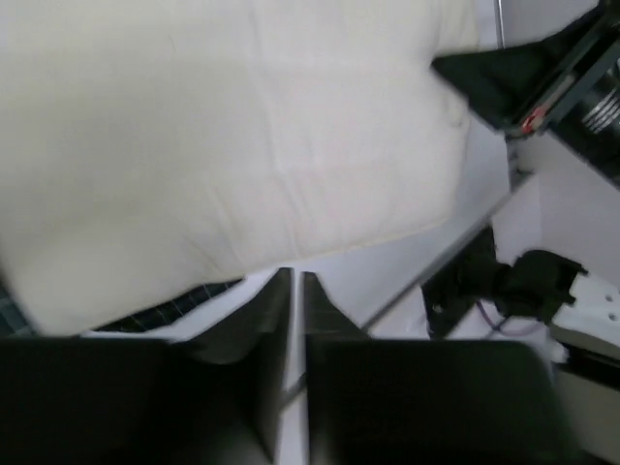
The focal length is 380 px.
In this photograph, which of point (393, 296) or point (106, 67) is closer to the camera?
point (106, 67)

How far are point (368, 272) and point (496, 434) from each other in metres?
0.419

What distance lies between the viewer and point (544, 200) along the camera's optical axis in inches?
27.91

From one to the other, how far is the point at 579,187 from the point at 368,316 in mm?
488

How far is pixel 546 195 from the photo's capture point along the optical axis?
27.61 inches

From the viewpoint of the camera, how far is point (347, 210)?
30.5 cm

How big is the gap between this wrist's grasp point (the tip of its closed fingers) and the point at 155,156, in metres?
0.142

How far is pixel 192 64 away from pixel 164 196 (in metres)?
0.086

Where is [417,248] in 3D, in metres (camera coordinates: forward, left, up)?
(0.499, -0.144, -0.015)

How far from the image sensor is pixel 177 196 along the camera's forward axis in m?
0.253

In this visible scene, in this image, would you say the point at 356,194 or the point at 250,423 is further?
the point at 356,194

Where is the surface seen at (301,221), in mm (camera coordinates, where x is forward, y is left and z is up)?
(293, 5, 12)

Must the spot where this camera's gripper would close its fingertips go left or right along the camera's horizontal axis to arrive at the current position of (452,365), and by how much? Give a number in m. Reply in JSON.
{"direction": "right", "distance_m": 0.018}

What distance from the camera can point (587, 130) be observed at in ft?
0.895

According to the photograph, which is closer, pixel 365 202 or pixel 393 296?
pixel 365 202

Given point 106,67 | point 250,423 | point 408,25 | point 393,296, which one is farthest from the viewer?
point 393,296

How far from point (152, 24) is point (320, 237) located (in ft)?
0.594

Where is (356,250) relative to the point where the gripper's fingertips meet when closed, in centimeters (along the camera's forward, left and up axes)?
(27.3, -6.0, 0.1)

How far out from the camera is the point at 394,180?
305 millimetres

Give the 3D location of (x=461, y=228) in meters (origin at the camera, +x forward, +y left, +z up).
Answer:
(0.566, -0.232, 0.013)

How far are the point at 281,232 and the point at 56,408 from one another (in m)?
0.260

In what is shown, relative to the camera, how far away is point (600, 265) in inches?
27.34

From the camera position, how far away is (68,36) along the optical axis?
0.192m

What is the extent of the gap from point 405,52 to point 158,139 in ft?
0.629

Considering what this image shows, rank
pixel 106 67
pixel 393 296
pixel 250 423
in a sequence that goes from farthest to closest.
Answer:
pixel 393 296 → pixel 106 67 → pixel 250 423

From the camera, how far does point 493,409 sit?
2.9 centimetres

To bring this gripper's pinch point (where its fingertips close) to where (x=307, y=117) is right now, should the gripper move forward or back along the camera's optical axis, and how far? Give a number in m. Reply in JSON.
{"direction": "forward", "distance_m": 0.106}
